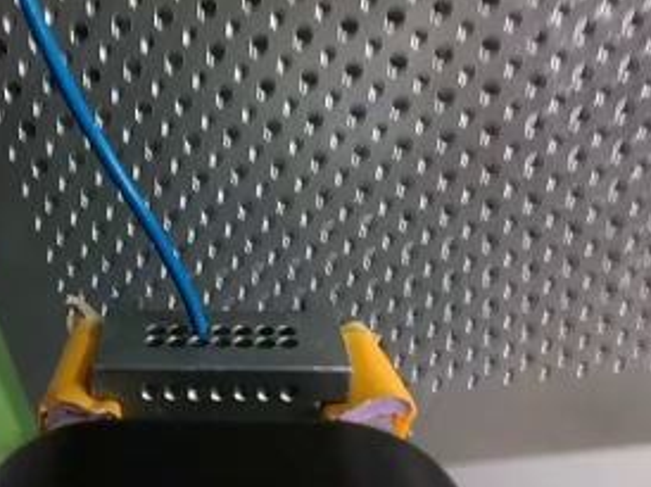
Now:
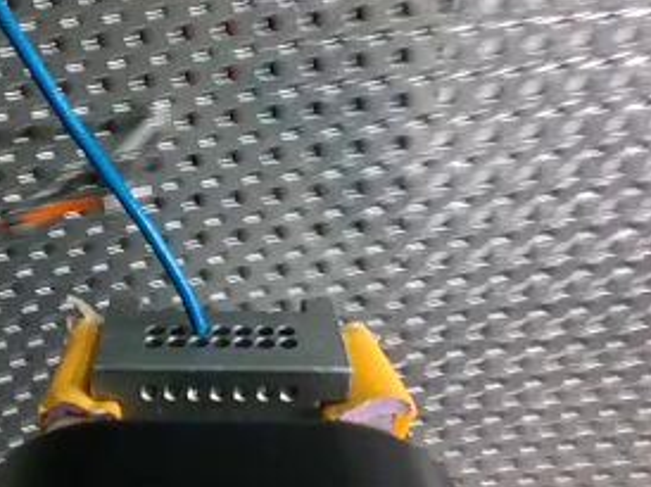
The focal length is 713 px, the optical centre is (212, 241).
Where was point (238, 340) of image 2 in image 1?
on the gripper
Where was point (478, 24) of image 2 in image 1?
out of view
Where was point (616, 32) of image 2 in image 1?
out of view
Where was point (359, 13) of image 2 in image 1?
out of view
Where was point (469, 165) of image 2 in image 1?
out of view
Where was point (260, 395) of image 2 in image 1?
moved
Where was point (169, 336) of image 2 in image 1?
on the gripper
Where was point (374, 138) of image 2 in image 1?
out of view
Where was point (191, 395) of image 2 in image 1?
moved
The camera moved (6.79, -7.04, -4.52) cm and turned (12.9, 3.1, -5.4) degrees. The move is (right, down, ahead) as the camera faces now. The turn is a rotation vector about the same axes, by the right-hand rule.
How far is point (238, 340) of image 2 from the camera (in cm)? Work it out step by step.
In image 1: it moves with the camera, so can't triangulate
Depth ≈ 11.0 cm
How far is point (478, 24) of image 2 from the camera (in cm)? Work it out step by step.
In image 1: out of view, so can't triangulate
Depth ≈ 31.8 cm
